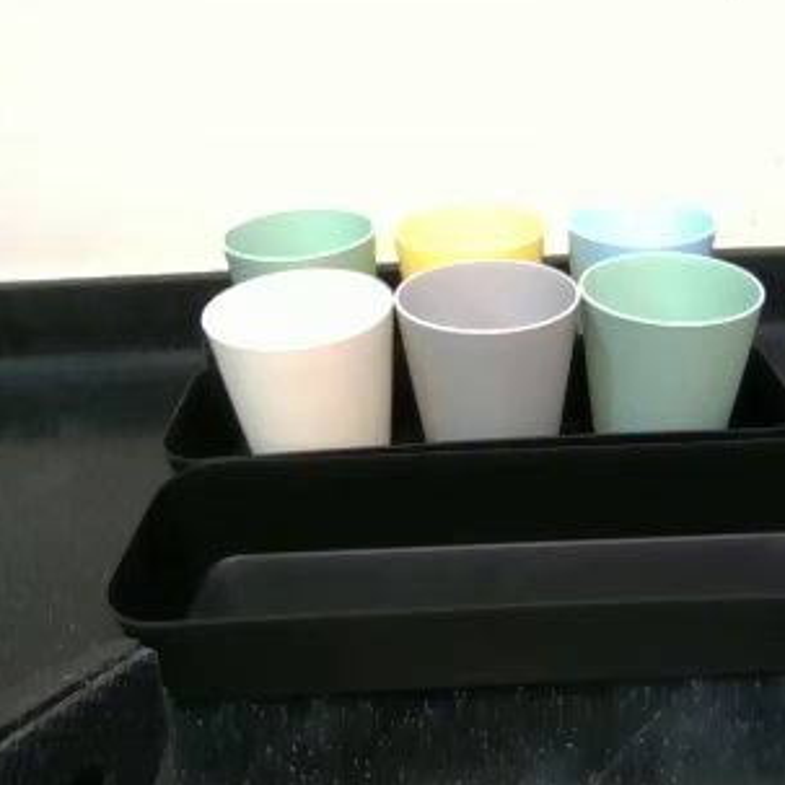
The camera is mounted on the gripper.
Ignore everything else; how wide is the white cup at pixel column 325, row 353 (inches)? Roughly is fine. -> Somewhere near 3 in.
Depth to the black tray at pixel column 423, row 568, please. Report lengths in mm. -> It's 346 mm away.
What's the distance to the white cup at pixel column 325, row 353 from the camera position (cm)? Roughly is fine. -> Depth: 33 cm.
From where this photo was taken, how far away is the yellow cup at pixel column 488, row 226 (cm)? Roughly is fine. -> About 47 cm from the camera.
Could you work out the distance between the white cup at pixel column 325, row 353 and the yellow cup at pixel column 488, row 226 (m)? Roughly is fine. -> roughly 0.18 m
